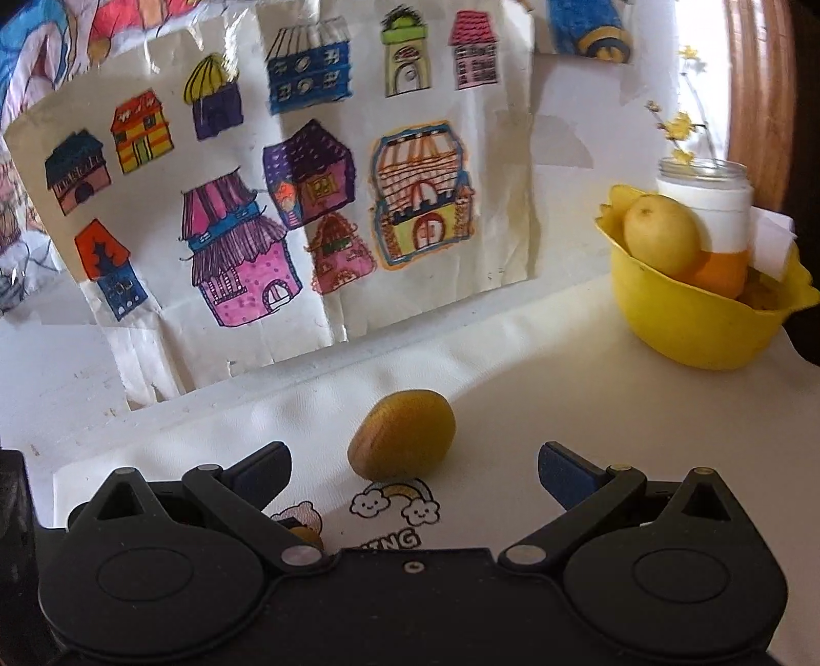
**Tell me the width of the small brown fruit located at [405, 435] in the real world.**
It's about 2.6 inches across.

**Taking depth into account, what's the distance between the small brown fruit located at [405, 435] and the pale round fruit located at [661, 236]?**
Best guess: 7.9 inches.

